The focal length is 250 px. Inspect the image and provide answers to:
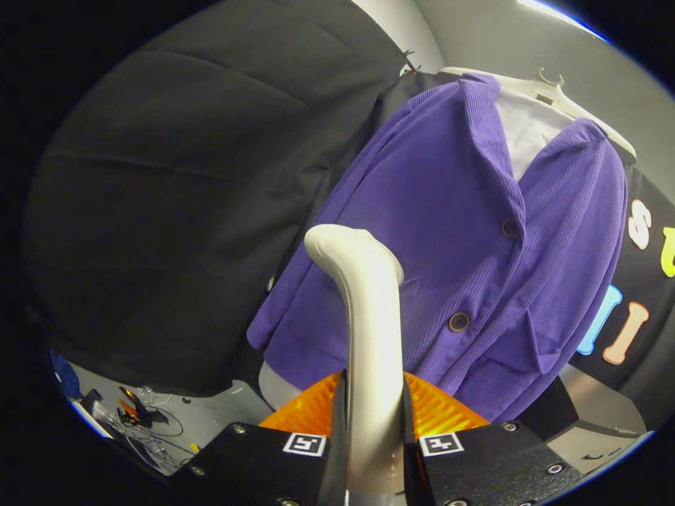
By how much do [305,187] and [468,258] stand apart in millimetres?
652

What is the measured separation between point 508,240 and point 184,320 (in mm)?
883

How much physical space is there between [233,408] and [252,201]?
1079 millimetres

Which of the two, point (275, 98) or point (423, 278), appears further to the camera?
point (275, 98)

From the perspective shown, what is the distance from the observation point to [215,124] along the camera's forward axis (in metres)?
0.559

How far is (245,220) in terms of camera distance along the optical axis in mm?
716

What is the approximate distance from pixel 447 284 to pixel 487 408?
0.180 meters

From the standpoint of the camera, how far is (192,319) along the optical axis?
2.292ft

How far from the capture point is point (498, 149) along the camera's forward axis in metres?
0.200

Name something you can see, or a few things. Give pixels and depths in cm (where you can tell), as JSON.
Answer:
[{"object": "pale floor", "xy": [186, 416]}, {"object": "grey ledge", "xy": [592, 408]}, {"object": "purple ribbed cardigan", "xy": [441, 236], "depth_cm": 22.7}, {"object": "garment steamer", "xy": [370, 318], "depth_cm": 12.6}, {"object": "white shirt", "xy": [530, 131], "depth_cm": 20.5}, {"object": "pale hanger", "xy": [556, 95]}]

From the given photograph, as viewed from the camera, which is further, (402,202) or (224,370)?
(224,370)

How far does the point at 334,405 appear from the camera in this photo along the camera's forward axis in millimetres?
92

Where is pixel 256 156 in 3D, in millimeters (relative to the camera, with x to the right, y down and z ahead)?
(-257, -338, 677)

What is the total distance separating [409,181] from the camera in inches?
9.58

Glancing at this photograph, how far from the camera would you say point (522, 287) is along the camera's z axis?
0.175m

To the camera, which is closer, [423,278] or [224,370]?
[423,278]

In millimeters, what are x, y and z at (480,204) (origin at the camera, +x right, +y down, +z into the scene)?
(134, -56, 204)

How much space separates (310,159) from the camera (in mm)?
755
